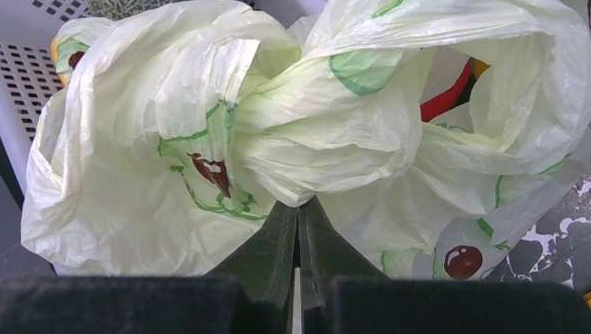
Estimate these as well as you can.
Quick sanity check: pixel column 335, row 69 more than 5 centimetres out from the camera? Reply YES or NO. YES
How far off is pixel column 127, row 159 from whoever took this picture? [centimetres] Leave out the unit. 12.1
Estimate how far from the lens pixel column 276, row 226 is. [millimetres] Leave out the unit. 111
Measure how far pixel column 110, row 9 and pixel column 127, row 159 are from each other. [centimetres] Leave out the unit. 20.8
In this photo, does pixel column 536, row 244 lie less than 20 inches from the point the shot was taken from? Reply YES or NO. YES
